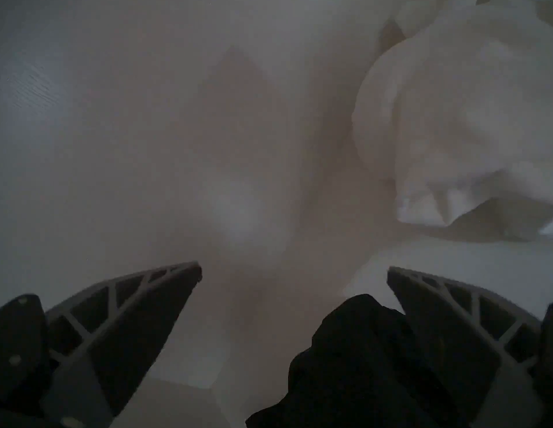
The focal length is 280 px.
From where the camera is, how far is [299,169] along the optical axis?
48.5 centimetres

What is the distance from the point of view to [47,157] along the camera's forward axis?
0.298 meters

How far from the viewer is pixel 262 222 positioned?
0.462 meters

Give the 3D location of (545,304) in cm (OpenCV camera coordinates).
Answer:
(22.5, 8.1, 19.5)

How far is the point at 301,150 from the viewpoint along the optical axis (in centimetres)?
48.1

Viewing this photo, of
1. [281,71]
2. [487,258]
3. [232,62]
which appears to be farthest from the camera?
[281,71]

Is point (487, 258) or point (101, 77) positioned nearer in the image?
point (487, 258)

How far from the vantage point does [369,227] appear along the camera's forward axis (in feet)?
1.260

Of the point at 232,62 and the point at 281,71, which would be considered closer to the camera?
the point at 232,62

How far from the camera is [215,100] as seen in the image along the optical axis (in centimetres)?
39.2

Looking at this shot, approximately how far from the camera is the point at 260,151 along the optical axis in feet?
1.445

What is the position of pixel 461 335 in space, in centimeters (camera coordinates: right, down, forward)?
(4.9, 3.3, 6.9)

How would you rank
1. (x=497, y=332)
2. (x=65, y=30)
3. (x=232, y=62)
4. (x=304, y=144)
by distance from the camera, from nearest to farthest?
(x=497, y=332) < (x=65, y=30) < (x=232, y=62) < (x=304, y=144)

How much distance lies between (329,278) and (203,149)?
253 mm

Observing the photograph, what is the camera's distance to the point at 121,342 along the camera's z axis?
0.072m

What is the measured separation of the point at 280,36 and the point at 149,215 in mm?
345

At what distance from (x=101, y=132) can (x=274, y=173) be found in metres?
0.252

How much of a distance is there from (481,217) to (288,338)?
0.289 meters

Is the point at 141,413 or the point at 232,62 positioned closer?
the point at 141,413

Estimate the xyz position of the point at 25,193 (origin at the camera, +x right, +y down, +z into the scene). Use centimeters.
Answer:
(-29.0, -2.0, 29.1)

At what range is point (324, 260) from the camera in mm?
418

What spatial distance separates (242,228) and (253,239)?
27 mm

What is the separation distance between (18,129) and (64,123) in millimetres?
54
